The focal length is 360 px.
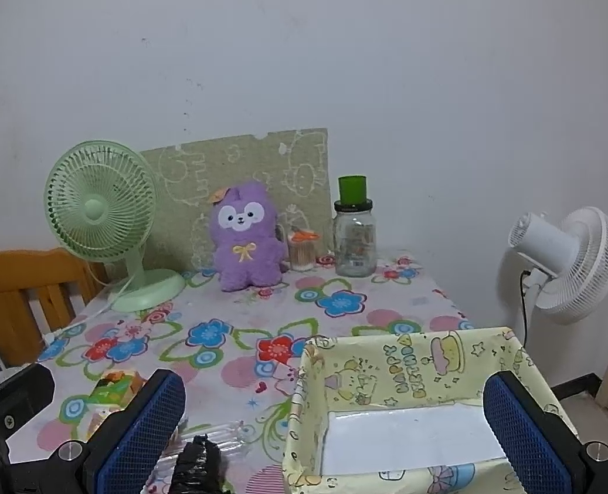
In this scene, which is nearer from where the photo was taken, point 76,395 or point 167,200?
point 76,395

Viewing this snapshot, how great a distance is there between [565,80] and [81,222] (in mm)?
1144

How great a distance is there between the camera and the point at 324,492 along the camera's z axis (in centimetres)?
16.8

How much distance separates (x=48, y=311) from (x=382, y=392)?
2.910ft

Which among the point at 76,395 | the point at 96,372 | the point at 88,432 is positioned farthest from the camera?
the point at 96,372

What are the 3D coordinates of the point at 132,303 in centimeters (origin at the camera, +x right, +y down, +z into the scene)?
(-32.9, 10.3, 63.1)

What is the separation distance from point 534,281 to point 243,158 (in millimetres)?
697

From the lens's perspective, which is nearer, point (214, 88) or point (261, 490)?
point (261, 490)

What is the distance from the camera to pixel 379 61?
0.691 metres

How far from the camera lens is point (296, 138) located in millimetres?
736

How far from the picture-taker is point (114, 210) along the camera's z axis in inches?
21.16

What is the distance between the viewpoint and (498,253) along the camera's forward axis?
0.835 m

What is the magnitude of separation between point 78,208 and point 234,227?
29.5 cm

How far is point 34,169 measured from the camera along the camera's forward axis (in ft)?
2.292

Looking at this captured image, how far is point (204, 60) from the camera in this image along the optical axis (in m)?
0.671

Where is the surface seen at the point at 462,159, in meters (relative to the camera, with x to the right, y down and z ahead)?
(0.361, -0.206, 0.762)

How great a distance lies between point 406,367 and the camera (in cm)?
30.8
